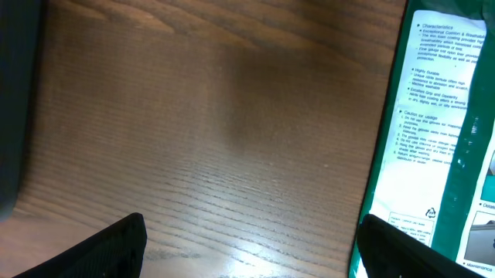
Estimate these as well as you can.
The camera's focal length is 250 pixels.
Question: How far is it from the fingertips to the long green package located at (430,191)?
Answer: Around 169 mm.

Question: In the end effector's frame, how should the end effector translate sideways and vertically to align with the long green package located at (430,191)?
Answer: 139 mm to the right / 47 mm down.

